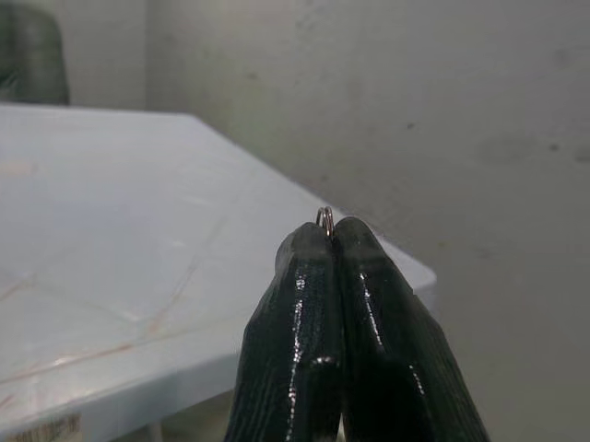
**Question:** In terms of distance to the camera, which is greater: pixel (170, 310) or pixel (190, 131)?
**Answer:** Pixel (190, 131)

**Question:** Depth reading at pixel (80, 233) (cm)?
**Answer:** About 34.8 cm

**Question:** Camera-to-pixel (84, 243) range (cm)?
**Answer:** About 33.3 cm

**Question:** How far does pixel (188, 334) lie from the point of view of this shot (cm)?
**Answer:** About 25.5 cm

